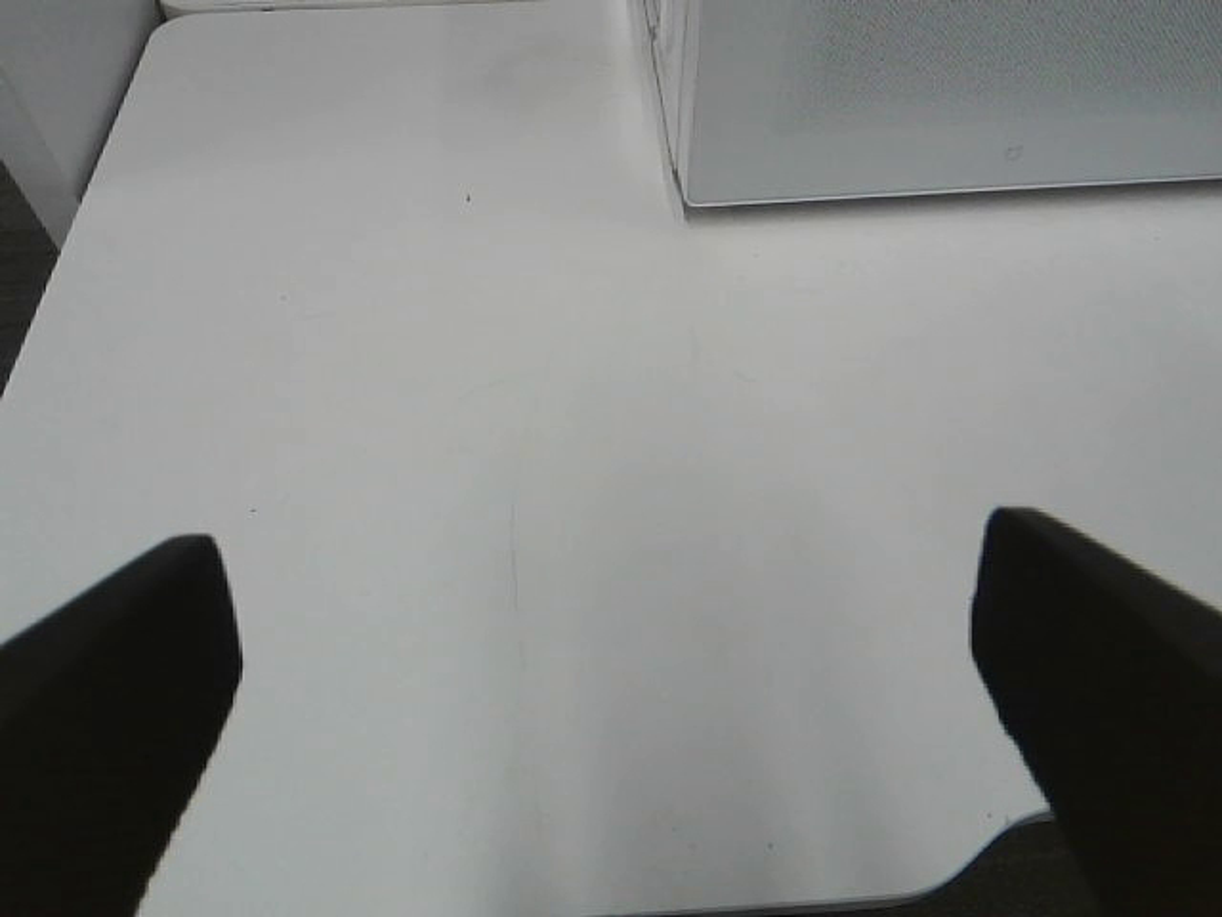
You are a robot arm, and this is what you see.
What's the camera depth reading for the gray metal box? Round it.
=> Approximately 47 cm.
